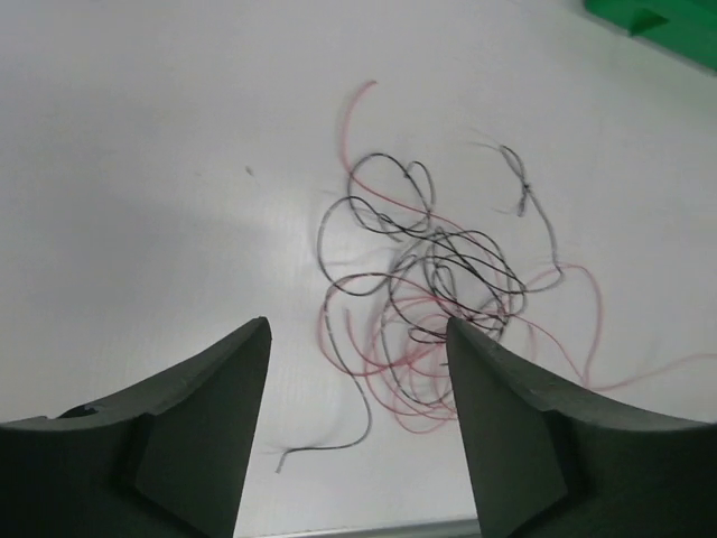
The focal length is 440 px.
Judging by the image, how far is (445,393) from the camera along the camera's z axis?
1.243 ft

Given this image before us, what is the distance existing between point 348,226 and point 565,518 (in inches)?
10.75

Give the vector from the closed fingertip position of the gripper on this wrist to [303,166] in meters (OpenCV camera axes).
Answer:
(-0.039, -0.093, 0.156)

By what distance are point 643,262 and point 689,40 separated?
0.663ft

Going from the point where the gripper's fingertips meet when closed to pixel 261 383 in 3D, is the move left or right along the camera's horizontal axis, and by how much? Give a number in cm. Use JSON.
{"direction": "left", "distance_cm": 2.8}

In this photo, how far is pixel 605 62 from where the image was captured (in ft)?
1.273

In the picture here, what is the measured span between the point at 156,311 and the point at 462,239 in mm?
236

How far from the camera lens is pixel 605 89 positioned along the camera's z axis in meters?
0.393

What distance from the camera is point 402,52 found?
32.0 centimetres

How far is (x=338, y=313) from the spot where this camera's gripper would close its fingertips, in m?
0.184

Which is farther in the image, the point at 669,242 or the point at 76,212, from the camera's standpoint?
the point at 669,242

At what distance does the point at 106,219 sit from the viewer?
267 millimetres

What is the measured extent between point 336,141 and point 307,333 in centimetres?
14.0

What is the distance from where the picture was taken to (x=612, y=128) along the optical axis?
40.2 cm

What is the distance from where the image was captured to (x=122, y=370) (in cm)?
28.3

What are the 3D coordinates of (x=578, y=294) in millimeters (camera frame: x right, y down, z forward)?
(208, 17, 417)

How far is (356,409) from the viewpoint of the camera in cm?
35.0

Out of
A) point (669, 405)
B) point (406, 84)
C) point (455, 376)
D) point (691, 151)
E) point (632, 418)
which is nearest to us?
point (632, 418)

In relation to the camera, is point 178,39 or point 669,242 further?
point 669,242

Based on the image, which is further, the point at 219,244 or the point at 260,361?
the point at 219,244

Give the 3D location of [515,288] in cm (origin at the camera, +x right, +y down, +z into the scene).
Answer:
(13.7, 1.1, 38.9)

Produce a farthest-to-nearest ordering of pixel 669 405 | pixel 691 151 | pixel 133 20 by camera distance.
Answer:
pixel 669 405, pixel 691 151, pixel 133 20

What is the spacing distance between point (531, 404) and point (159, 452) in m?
0.061

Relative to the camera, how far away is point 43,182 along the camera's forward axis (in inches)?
9.96

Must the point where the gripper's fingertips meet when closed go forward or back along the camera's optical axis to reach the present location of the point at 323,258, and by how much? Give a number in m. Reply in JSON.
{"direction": "forward", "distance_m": 0.172}

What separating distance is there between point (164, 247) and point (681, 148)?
49.0 centimetres

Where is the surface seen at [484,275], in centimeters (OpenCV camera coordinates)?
(10.5, -0.1, 37.5)
